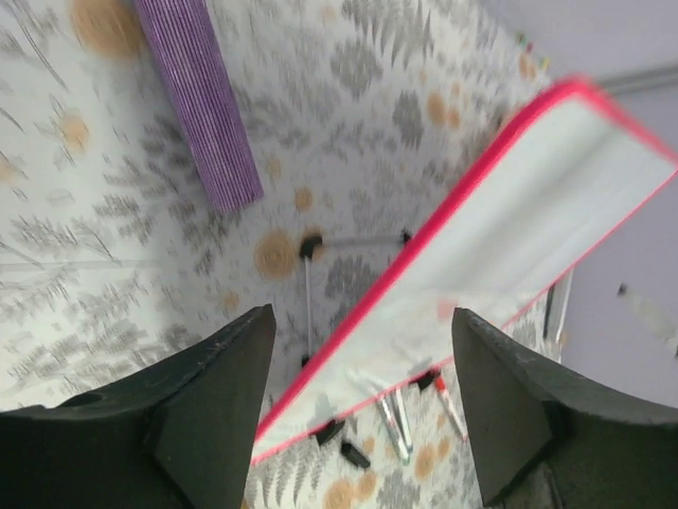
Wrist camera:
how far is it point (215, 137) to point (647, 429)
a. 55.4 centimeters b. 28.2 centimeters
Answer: b
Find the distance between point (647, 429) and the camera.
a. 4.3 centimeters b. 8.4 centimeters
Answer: a
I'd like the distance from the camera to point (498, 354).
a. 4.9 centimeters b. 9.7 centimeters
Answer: b
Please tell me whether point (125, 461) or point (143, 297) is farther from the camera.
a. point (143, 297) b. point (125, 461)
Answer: a
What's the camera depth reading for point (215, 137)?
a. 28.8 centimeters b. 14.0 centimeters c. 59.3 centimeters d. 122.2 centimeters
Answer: a
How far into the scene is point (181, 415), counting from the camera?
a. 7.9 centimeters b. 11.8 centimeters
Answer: a
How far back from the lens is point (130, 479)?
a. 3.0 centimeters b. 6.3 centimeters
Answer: b
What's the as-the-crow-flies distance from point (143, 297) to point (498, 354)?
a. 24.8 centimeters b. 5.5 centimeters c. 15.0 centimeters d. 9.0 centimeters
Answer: a
